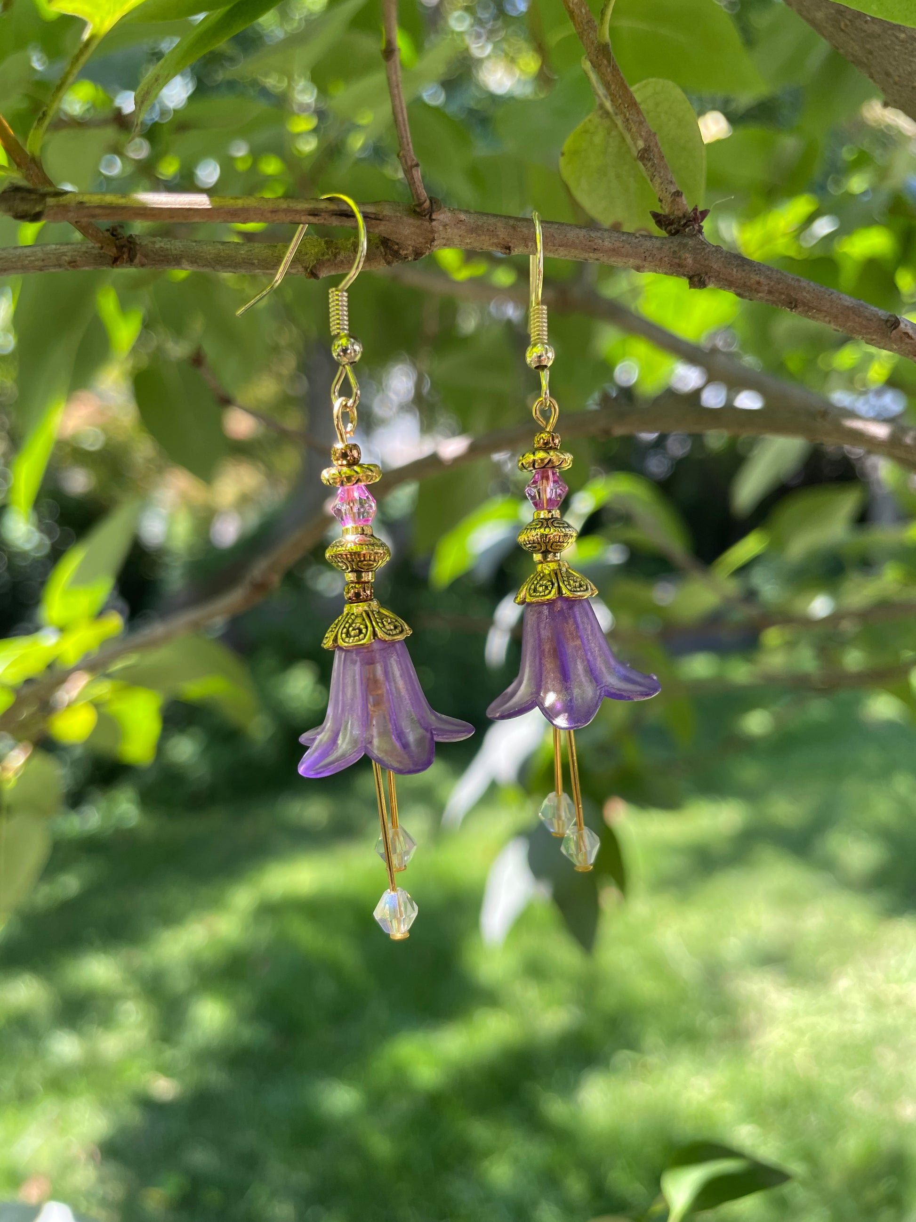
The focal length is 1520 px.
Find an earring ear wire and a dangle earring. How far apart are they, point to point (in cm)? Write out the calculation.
Earring ear wire: at (343, 337), depth ≈ 13.5 cm
Dangle earring: at (368, 633), depth ≈ 13.5 cm
Offset in the image plane ≈ 2.6 cm
Depth offset = 13.5 − 13.5 = 0.0 cm
Distance = √(offset in the image plane² + depth offset²) = √(2.6² + 0.0²) = 2.6 cm
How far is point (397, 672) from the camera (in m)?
0.135
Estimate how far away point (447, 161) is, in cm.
18.2
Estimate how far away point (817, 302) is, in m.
0.118
